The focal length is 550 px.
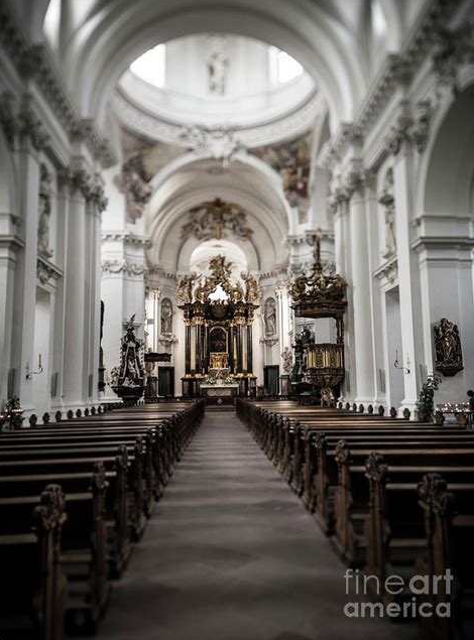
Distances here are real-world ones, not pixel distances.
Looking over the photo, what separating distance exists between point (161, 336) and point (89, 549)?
1036 inches

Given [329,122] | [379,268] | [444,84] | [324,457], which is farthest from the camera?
[329,122]

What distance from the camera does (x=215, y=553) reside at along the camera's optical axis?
3847mm

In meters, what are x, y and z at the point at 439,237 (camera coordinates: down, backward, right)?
(-1.52, -10.07, 3.71)

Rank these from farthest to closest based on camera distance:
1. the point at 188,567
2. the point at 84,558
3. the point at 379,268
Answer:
the point at 379,268 > the point at 188,567 > the point at 84,558

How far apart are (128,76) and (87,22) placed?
9341 millimetres

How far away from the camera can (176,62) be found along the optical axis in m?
24.6

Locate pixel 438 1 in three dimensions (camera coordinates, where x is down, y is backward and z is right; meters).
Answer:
(-5.08, -8.75, 3.21)

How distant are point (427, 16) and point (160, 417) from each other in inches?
311

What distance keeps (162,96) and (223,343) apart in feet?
42.7

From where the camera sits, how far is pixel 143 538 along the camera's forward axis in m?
4.26

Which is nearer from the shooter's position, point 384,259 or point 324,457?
point 324,457

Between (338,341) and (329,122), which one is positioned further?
(329,122)

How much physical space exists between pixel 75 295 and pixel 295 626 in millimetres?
11338

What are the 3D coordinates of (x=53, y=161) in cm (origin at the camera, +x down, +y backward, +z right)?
(-360, -1249, -416)

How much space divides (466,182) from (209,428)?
342 inches

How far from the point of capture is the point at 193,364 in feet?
97.4

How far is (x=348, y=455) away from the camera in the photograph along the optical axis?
3.62 meters

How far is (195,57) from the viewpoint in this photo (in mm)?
24645

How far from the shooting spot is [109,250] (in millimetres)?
23700

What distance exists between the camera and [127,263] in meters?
23.8

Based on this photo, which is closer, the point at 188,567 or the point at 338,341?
the point at 188,567

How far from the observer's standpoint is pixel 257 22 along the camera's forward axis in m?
14.9
